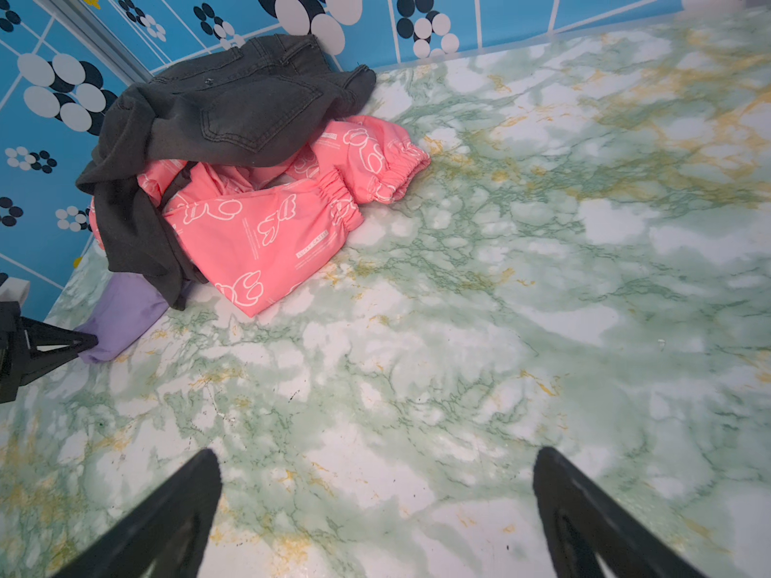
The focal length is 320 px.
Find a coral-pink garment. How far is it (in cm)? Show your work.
Location: (260, 237)
Edge pixels: (198, 268), (372, 118)
Span in pixels = sqrt((372 - 198)^2 + (268 - 118)^2) = 230 px
Physical span: about 26.3 cm
Distance from the camera = focal length * physical span / span in pixels = 320 * 26.3 / 230 = 36.6 cm
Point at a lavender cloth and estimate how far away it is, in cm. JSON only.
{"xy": [132, 306], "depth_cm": 44.5}
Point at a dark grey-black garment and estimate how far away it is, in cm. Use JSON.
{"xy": [234, 107], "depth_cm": 38.6}
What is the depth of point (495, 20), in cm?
40.5
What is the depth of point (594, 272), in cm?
25.0
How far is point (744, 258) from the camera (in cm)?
21.9
